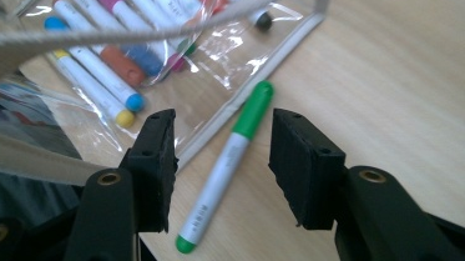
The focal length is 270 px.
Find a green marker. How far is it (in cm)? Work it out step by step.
Position in the image: (226, 165)
Edge pixels: (216, 162), (233, 171)
Span in pixels = sqrt((233 - 216)^2 + (171 - 162)^2) = 19 px
Actual span ≈ 1.4 cm
Depth = focal length * actual span / span in pixels = 270 * 1.4 / 19 = 19.9 cm
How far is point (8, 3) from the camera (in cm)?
28.6
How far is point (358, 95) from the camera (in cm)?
20.4
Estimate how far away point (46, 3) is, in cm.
27.8
